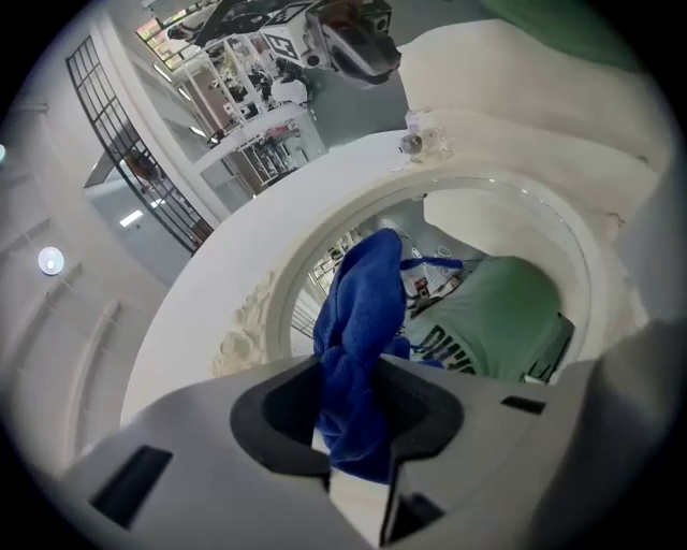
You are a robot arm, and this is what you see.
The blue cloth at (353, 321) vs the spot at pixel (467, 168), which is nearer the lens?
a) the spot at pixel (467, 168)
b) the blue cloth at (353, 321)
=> b
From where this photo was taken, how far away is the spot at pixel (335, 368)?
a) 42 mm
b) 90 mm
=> b
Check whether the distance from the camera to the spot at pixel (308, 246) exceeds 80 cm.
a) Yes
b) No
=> b
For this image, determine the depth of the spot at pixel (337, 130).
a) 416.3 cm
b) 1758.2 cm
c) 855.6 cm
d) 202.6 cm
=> d
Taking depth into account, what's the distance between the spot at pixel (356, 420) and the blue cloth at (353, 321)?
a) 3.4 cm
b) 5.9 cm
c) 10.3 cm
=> b
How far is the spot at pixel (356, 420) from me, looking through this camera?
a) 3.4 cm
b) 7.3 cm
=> b
